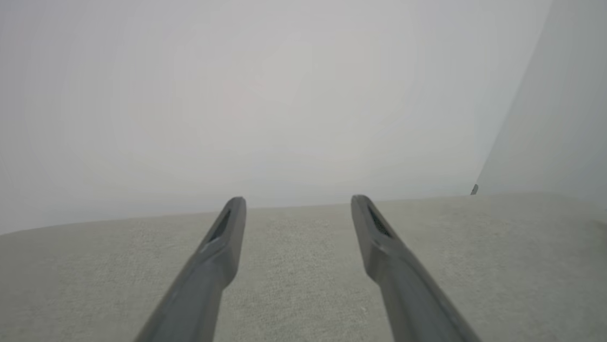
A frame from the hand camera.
What depth does the camera see the pale wall at (x=225, y=85) at? Answer in inches. Reply in plain English.
Answer: The depth is 17.3 in.
Distance of the surface at (x=153, y=197) from the lens? Answer in inches. Reply in plain English.
Answer: Estimated at 19.9 in.
If I drew a straight line from the surface at (x=559, y=20) to the surface at (x=500, y=290), how long would it be? Answer in inches. Reply in plain English.
Answer: Just about 24.4 in.
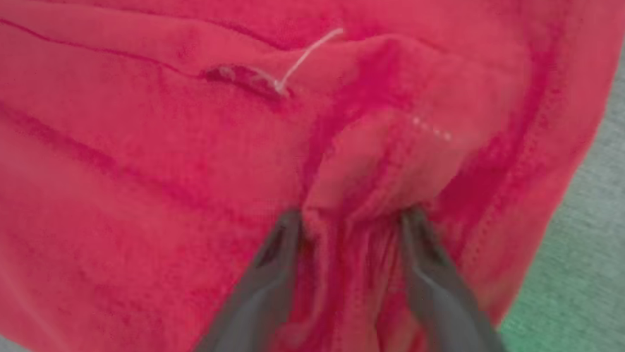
What depth does the camera see the surface at (x=606, y=312) at? Answer in inches. Reply in plain English.
Answer: The depth is 3.5 in.
Distance of the surface at (x=281, y=43) from the lens? Answer in inches. Reply in plain English.
Answer: Estimated at 4.3 in.
If I drew a straight line from the surface at (x=606, y=312) to the surface at (x=217, y=43), how long would it be? Answer in inches. Reply in plain English.
Answer: Just about 5.4 in.
